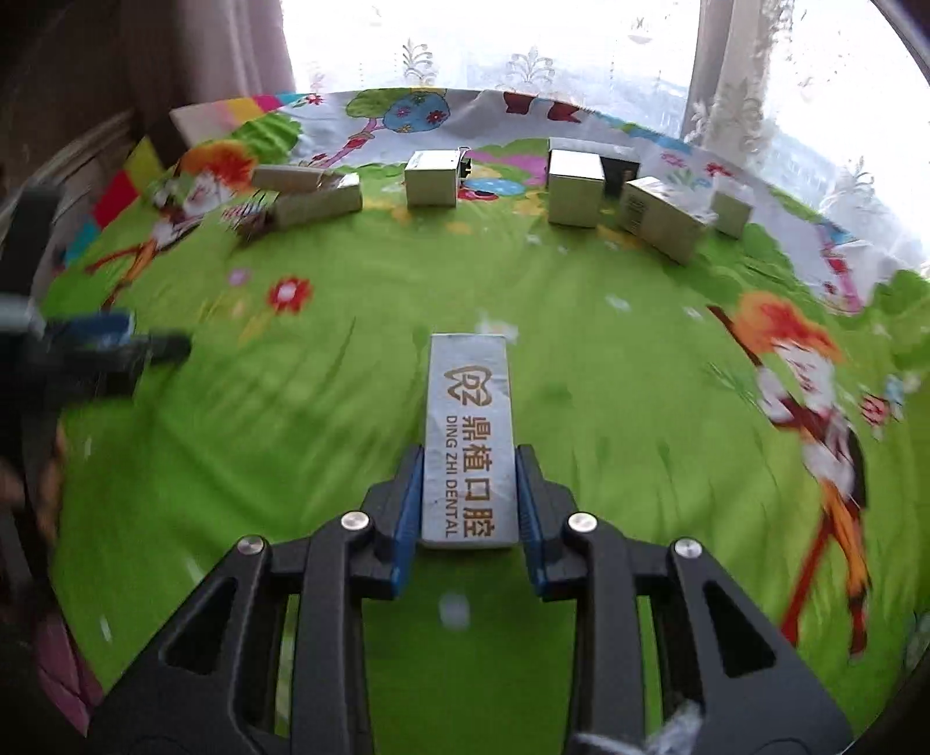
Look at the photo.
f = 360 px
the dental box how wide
About 2.8 centimetres.
